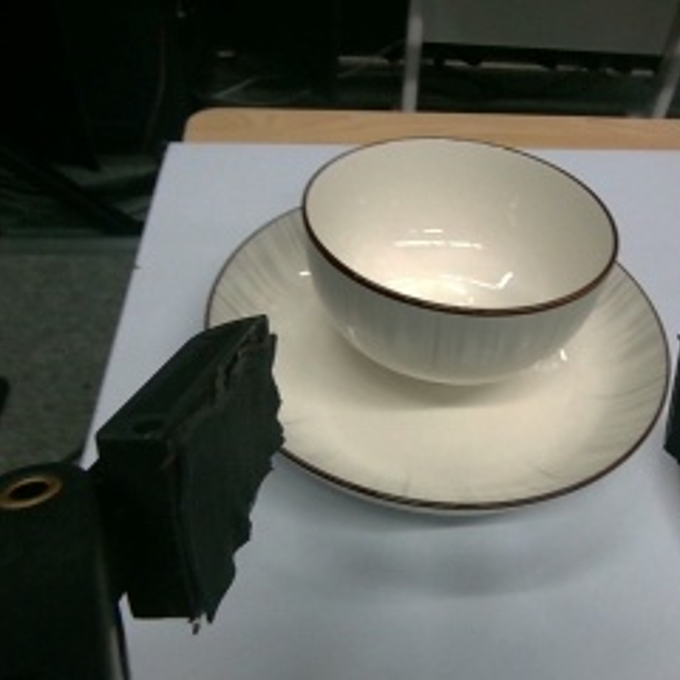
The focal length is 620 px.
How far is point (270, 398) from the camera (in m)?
0.095
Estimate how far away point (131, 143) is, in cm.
131.0
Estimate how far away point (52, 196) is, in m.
1.189
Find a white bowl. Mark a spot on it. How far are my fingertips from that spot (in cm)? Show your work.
Where the fingertips would meet: pixel (472, 375), depth ≈ 11.2 cm
White bowl: pixel (463, 236), depth ≈ 28.8 cm
Ahead = object depth − fingertip depth = 28.8 − 11.2 = 17.6 cm
Right of the fingertips ≈ 1.2 cm
Down from the fingertips ≈ -5.5 cm
Total distance = √(ahead² + right² + down²) = √(17.6² + 1.2² + (-5.5)²) = 18.5 cm
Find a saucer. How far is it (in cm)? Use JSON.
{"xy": [417, 446], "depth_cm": 22.6}
